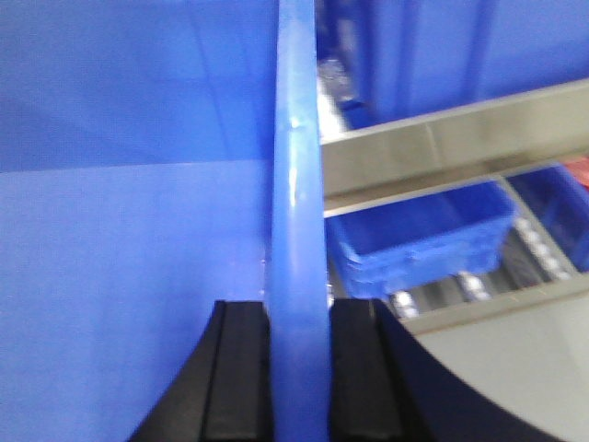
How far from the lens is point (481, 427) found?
6.5cm

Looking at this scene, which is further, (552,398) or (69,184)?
(552,398)

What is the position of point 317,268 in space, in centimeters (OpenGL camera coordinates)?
(0.7, -1.5, -11.1)

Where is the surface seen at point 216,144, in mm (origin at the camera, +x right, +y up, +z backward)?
(-51, 45, -319)

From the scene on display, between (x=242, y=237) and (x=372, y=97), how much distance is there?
173 mm

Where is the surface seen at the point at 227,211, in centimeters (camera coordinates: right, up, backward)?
(-4.6, -0.3, -33.2)

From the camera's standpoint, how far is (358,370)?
0.281ft

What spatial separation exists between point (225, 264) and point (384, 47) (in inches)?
8.21

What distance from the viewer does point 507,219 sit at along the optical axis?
0.81m

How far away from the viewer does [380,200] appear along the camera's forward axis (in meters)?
0.45

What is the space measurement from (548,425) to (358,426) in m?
1.10

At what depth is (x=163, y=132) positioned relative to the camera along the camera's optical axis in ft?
1.01

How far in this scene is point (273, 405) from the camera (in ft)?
0.29

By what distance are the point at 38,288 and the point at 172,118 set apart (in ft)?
0.48

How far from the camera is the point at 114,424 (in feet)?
0.84

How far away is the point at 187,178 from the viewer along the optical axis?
1.042 feet

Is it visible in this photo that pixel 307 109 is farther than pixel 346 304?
Yes

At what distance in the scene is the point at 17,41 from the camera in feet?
0.86

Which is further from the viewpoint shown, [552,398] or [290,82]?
[552,398]

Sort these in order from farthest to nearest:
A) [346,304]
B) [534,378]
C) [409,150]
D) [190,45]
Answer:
[534,378]
[409,150]
[190,45]
[346,304]

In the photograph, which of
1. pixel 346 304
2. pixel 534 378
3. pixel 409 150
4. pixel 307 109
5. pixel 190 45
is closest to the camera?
pixel 346 304

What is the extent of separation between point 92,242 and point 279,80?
0.22 m

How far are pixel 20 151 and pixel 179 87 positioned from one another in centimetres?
14.1
